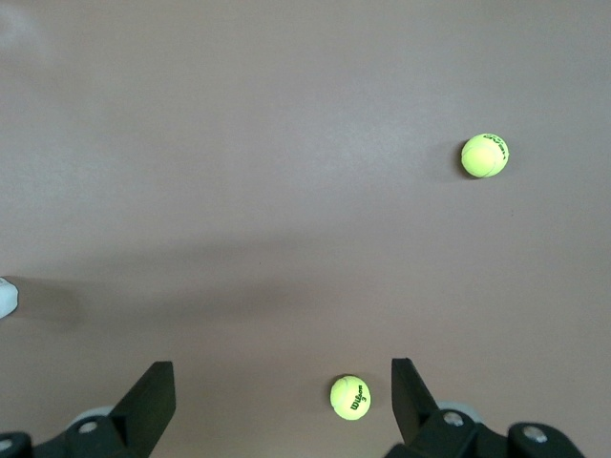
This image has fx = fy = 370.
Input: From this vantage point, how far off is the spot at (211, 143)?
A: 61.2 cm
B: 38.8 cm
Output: A
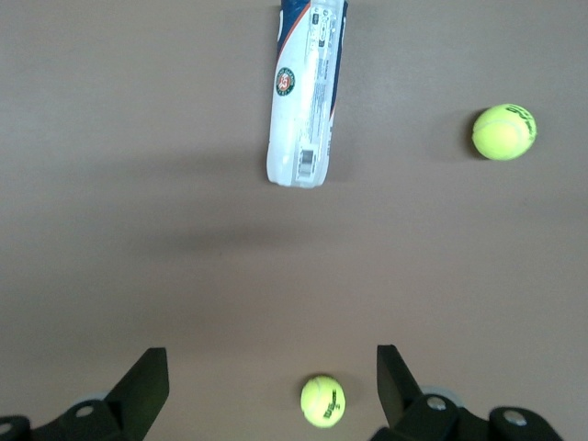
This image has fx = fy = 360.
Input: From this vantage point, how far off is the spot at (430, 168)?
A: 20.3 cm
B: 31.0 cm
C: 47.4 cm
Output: C
